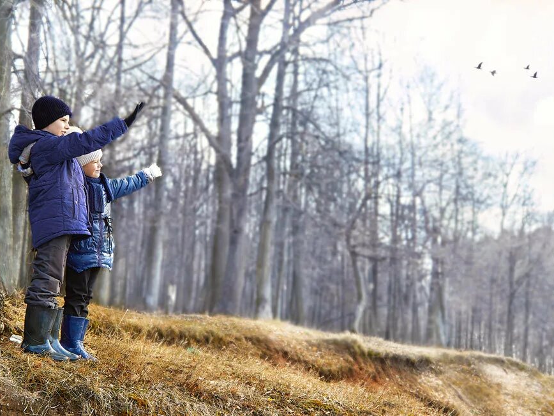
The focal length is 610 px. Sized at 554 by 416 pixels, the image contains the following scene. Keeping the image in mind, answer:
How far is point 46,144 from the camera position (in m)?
4.31

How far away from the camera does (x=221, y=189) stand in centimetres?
1758

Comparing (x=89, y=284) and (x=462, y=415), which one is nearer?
(x=89, y=284)

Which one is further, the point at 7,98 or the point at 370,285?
the point at 370,285

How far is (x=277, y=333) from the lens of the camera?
852 cm

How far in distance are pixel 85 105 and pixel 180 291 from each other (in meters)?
25.6

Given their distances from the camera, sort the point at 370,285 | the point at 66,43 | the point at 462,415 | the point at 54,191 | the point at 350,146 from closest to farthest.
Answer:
the point at 54,191, the point at 462,415, the point at 66,43, the point at 350,146, the point at 370,285

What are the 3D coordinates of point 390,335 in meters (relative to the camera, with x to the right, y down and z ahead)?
(4.66, 5.22, 24.93)

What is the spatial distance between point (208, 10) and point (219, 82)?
1.98 meters

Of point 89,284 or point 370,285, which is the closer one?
point 89,284

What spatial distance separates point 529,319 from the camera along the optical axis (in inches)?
1435

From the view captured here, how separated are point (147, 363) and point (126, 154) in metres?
13.5

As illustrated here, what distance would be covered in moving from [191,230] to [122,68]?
17481mm

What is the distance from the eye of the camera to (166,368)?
476 cm

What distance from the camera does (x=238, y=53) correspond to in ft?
55.6

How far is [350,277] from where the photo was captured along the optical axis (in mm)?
34534

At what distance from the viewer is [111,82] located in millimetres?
15221

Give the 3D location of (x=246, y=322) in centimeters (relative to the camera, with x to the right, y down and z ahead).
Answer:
(-45, 168, 895)

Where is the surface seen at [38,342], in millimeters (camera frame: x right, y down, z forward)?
(-1641, 923, 4240)

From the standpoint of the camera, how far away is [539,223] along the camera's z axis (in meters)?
32.9

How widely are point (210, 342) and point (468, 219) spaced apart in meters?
28.4

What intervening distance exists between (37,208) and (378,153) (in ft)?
63.4

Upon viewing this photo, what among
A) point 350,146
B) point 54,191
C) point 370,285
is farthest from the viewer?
point 370,285
